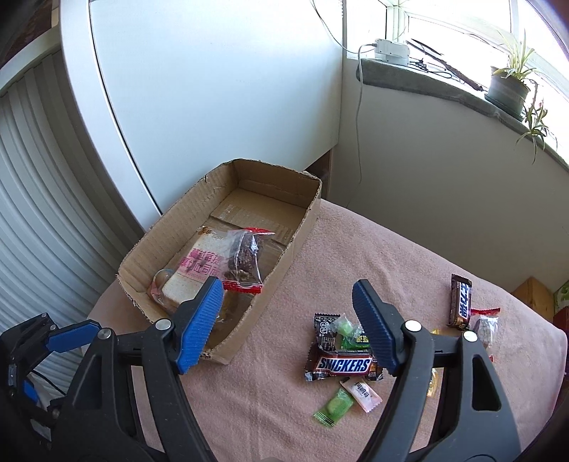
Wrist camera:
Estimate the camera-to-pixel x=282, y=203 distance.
352 millimeters
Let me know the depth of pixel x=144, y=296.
239 millimeters
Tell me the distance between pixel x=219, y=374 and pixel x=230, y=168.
306 millimeters
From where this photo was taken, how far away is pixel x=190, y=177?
342 millimeters
